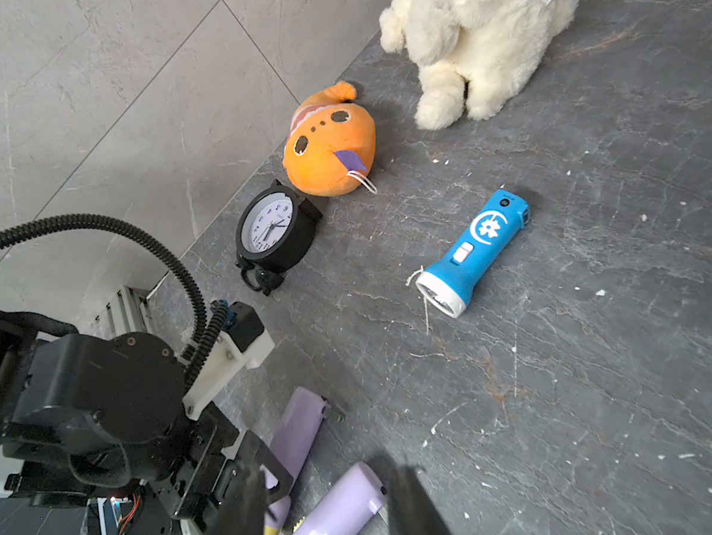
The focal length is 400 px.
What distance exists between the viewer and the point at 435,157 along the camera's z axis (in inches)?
18.35

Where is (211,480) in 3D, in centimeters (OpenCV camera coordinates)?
(-10.7, 14.5, 29.0)

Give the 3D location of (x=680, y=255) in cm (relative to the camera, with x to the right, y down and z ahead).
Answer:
(24.1, -0.9, 31.2)

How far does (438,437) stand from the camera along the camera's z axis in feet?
1.121

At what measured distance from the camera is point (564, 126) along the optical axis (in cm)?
40.2

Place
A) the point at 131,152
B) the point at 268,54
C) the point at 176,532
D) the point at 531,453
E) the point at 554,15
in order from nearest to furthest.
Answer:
the point at 531,453 → the point at 554,15 → the point at 176,532 → the point at 131,152 → the point at 268,54

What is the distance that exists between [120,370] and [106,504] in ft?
1.301

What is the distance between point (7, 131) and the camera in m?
0.491

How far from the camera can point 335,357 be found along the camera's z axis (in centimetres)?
42.0

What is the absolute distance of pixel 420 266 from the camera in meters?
0.415

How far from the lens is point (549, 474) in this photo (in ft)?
0.972

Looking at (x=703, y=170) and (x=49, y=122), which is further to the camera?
(x=49, y=122)

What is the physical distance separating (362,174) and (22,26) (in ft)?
1.457

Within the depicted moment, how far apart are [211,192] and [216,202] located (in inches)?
0.82

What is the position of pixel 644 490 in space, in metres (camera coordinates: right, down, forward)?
(0.183, 0.132, 0.270)

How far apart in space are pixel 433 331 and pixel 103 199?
21.36 inches

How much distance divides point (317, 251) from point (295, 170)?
3.80 inches

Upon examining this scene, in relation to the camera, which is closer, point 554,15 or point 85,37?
point 554,15

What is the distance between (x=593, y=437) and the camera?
0.961ft

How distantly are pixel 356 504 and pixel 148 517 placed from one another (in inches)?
10.84

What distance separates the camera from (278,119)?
0.695 metres

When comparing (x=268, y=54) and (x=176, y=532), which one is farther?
(x=268, y=54)

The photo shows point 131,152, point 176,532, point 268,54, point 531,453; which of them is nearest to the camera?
point 531,453
